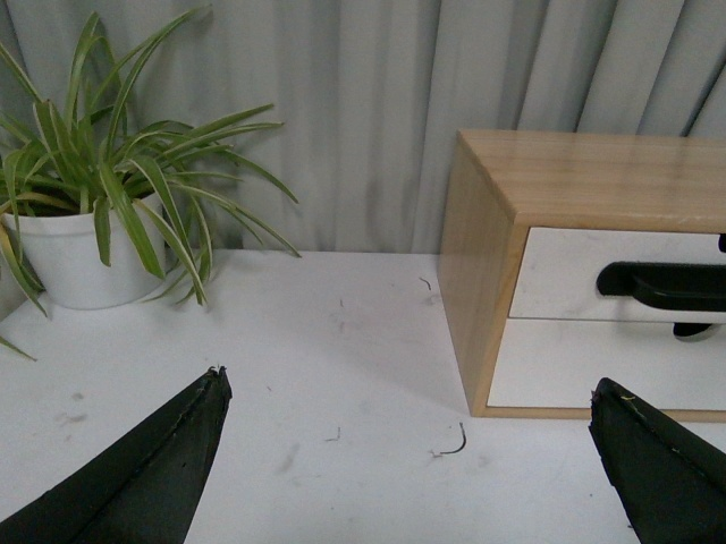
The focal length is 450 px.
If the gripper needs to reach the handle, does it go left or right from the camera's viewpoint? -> right
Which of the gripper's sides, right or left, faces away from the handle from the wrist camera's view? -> left
